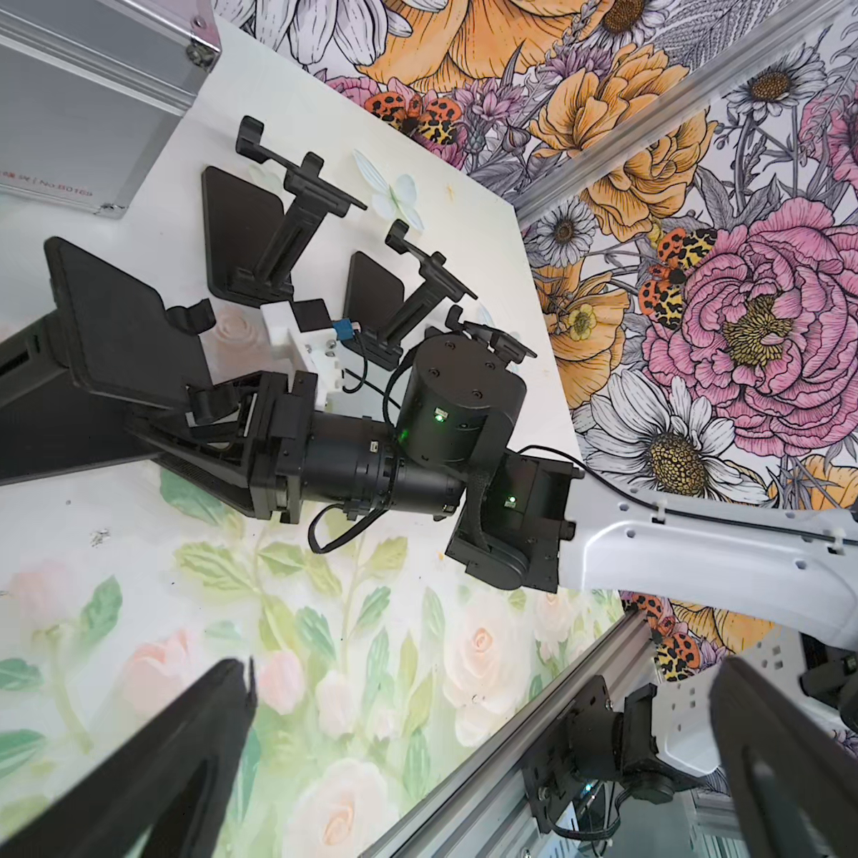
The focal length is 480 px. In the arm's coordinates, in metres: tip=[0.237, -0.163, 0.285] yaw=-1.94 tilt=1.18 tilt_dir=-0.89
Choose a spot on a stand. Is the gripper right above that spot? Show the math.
Stand: pixel (245, 266)
Where the gripper would land: (77, 677)
Gap right in the image ≈ 0.027 m
Gap up in the image ≈ 0.290 m
Image right, in the arm's axes = (cos(yaw), sin(yaw)) = (cos(-1.94), sin(-1.94)) = (-0.361, -0.933)
Image up, in the arm's axes = (-sin(yaw), cos(yaw)) = (0.933, -0.361)
Move = gap right × image right + gap up × image up = 0.027 × (-0.361, -0.933) + 0.290 × (0.933, -0.361) = (0.261, -0.130) m
Goal = tip + move = (0.237, -0.163) + (0.261, -0.130) = (0.498, -0.293) m
Length of the move = √(0.261² + (-0.130)²) = 0.292 m
Lined up (within 0.02 m)? 0.292 ≥ 0.02, so no
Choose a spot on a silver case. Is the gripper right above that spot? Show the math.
Silver case: pixel (45, 94)
Where the gripper would land: (77, 677)
Gap right in the image ≈ -0.110 m
Gap up in the image ≈ 0.252 m
Image right, in the arm's axes = (cos(yaw), sin(yaw)) = (cos(-1.94), sin(-1.94)) = (-0.361, -0.933)
Image up, in the arm's axes = (-sin(yaw), cos(yaw)) = (0.933, -0.361)
Move = gap right × image right + gap up × image up = -0.110 × (-0.361, -0.933) + 0.252 × (0.933, -0.361) = (0.275, 0.012) m
Goal = tip + move = (0.237, -0.163) + (0.275, 0.012) = (0.512, -0.151) m
Length of the move = √(0.275² + 0.012²) = 0.275 m
Lined up (within 0.02 m)? 0.275 ≥ 0.02, so no
